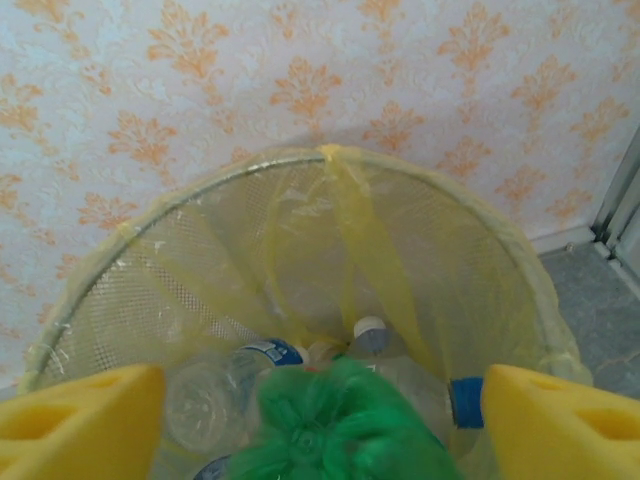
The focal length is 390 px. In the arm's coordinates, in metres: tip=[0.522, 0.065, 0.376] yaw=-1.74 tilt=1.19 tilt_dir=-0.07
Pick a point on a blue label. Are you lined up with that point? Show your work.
Blue label: pixel (270, 352)
Going straight down, the gripper lands at: (366, 448)
Gap right in the image ≈ -0.100 m
Gap up in the image ≈ 0.115 m
Image right, in the arm's axes = (cos(yaw), sin(yaw)) = (cos(-1.74), sin(-1.74)) = (-0.168, -0.986)
Image up, in the arm's axes = (-sin(yaw), cos(yaw)) = (0.986, -0.168)
Move = gap right · image right + gap up · image up = -0.100 · (-0.168, -0.986) + 0.115 · (0.986, -0.168) = (0.130, 0.079) m
Target = tip + move = (0.522, 0.065) + (0.130, 0.079) = (0.652, 0.144) m
Length of the move = √(0.130² + 0.079²) = 0.152 m
Lined up (within 0.02 m)? 0.152 ≥ 0.02, so no
